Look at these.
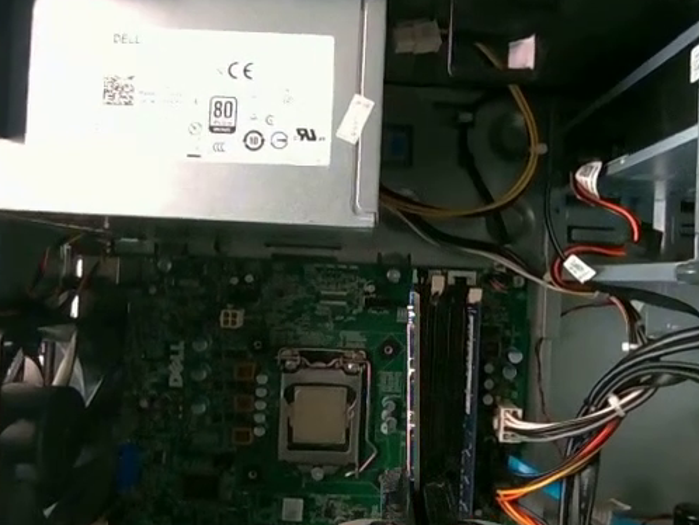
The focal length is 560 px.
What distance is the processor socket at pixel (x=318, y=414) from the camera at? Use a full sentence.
The depth of the processor socket at pixel (x=318, y=414) is 0.314 metres.
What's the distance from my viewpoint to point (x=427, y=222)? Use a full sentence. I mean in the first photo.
The estimated depth of point (x=427, y=222) from the camera is 0.321 metres.
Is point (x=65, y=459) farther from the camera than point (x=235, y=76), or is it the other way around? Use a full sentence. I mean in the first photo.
Looking at point (x=65, y=459) and point (x=235, y=76), the one further back is point (x=65, y=459).
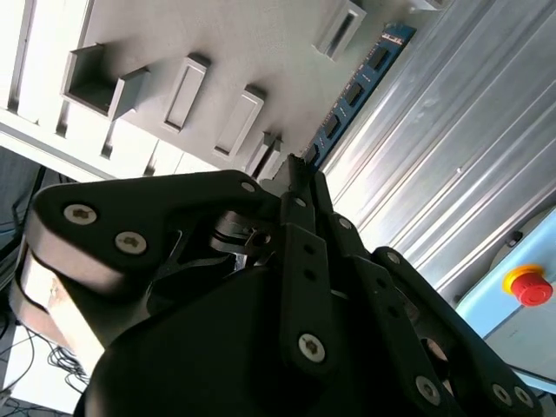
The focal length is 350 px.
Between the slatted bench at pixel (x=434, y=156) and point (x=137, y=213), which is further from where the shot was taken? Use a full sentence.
Between point (x=137, y=213) and the slatted bench at pixel (x=434, y=156), the greater distance from the camera belongs to the slatted bench at pixel (x=434, y=156).
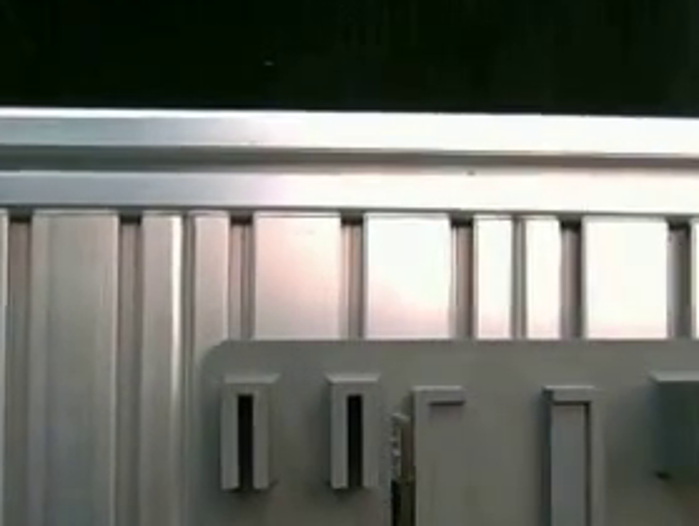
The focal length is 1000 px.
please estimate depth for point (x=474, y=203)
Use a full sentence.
From the viewpoint of this photo, point (x=474, y=203) is 0.360 metres away.
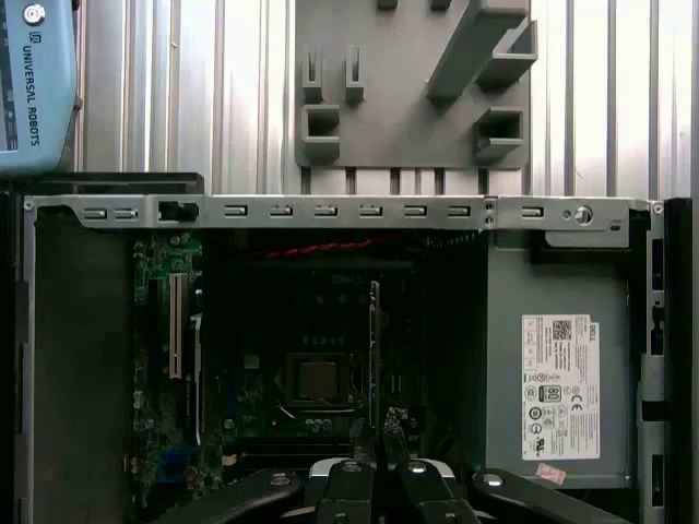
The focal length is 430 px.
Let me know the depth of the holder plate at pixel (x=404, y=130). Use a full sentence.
The distance from the camera to the holder plate at pixel (x=404, y=130) is 0.377 metres.
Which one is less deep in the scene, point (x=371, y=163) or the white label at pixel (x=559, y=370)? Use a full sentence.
Between point (x=371, y=163) and the white label at pixel (x=559, y=370), the one closer to the camera is the white label at pixel (x=559, y=370).
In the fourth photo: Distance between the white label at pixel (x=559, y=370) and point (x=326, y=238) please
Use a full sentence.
Point (x=326, y=238) lies at a distance from the white label at pixel (x=559, y=370) of about 0.142 metres.
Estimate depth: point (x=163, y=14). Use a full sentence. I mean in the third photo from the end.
The distance from the camera to point (x=163, y=14) is 0.238 metres.
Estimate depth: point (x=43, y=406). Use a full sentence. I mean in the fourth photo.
From the look of it, point (x=43, y=406) is 0.236 metres from the camera.
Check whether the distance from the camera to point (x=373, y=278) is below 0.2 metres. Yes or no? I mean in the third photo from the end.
Yes.
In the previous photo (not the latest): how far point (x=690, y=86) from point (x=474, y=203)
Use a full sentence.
A string stretched from point (x=690, y=86) to point (x=474, y=203) would measure 0.968 metres.
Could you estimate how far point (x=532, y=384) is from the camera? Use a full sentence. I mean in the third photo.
From the look of it, point (x=532, y=384) is 0.346 metres from the camera.
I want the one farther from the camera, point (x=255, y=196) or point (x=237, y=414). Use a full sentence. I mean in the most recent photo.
For point (x=255, y=196) versus point (x=237, y=414), the deeper object is point (x=237, y=414).
